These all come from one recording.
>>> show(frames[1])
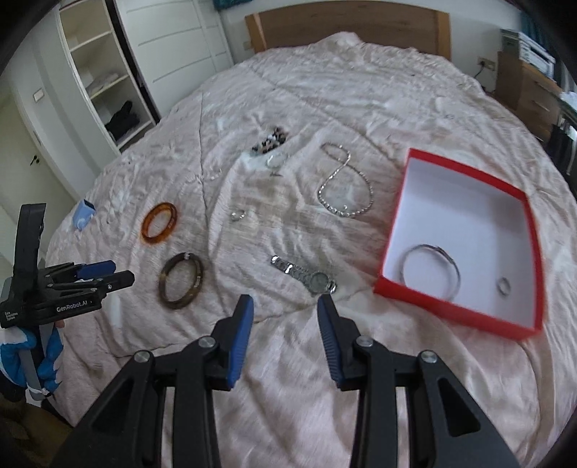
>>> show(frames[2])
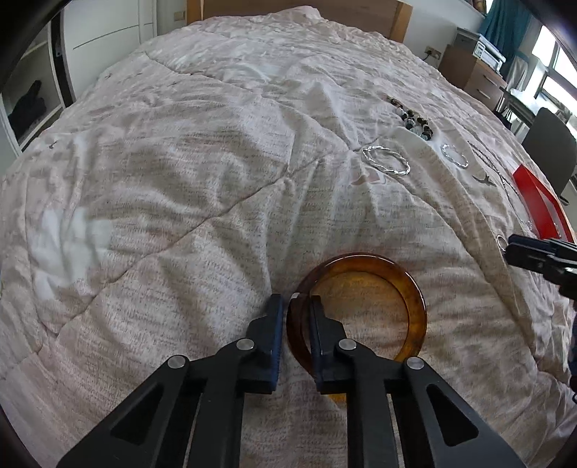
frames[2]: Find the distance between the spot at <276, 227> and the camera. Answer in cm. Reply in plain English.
Around 10.9 centimetres.
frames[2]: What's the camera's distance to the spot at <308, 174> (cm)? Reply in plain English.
Maybe 12.5 centimetres.
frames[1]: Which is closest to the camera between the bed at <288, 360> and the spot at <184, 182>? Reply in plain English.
The bed at <288, 360>, I think.
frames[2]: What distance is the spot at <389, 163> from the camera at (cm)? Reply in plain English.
Close to 15.5 centimetres.
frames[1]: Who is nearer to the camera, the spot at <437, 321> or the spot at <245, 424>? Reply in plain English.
The spot at <245, 424>, by the look of it.
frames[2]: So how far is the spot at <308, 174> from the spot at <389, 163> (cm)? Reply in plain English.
Somewhere around 7.6 centimetres.
